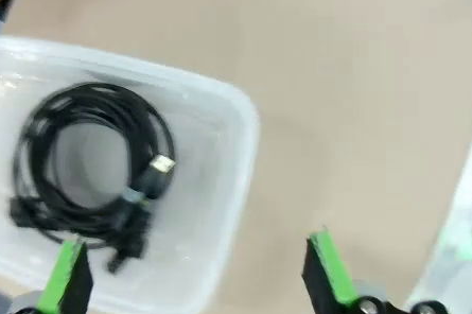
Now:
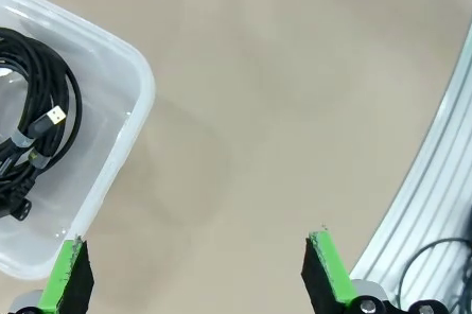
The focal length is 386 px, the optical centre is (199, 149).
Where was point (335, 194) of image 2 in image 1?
[419, 157]
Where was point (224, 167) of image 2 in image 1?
[318, 157]
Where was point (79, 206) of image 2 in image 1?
[192, 229]
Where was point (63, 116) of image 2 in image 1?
[171, 163]
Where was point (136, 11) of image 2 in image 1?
[191, 24]
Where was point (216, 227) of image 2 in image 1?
[323, 214]
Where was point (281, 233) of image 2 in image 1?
[380, 205]
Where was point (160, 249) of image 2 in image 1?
[277, 247]
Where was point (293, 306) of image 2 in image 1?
[400, 265]
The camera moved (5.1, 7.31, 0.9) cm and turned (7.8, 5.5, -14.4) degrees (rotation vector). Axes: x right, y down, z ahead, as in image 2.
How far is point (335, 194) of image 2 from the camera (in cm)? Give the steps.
In image 1: (419, 157)
Lens distortion: too large to triangulate
Estimated depth ~ 40.4 cm
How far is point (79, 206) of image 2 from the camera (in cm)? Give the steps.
In image 1: (192, 229)
Lens distortion: too large to triangulate
Estimated depth ~ 38.5 cm
